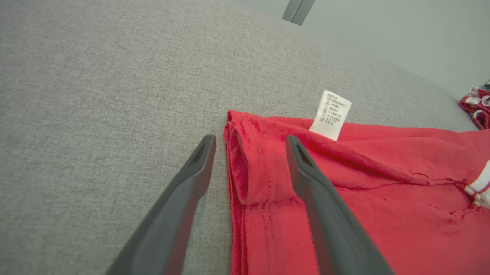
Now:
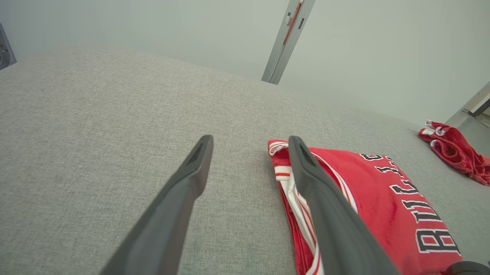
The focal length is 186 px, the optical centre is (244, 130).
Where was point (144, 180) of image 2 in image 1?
[146, 146]
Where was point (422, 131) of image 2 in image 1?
[465, 99]
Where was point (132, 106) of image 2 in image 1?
[122, 37]
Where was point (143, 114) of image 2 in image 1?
[139, 48]
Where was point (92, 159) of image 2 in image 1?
[65, 112]
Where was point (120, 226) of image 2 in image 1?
[112, 216]
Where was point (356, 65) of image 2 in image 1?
[394, 15]
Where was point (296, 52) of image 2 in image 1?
out of view
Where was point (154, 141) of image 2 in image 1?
[157, 88]
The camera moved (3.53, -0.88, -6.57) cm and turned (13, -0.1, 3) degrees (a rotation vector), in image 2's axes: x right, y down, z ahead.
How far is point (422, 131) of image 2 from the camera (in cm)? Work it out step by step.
Same point in image 1: (465, 99)
Lens distortion: too large to triangulate
Estimated depth ≈ 46.3 cm
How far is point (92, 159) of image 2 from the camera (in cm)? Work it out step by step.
Same point in image 1: (65, 112)
Lens distortion: too large to triangulate
Estimated depth ≈ 18.2 cm
